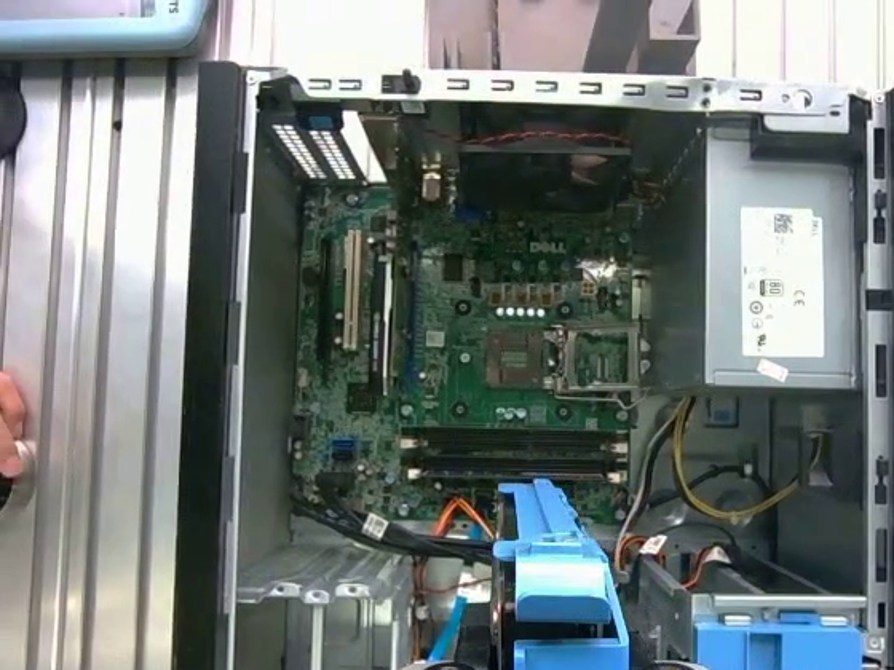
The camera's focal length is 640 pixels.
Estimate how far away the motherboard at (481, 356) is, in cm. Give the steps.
Real size ≈ 24.6 cm
Edge pixels: (299, 348), (642, 364)
Size in pixels = √((642 − 299)² + (364 − 348)²) = 343 px
Distance from the camera = focal length × real size / size in pixels = 640 × 24.6 / 343 = 45.9 cm
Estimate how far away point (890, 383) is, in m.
0.315
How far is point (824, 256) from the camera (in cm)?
32.7
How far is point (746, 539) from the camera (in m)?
0.460
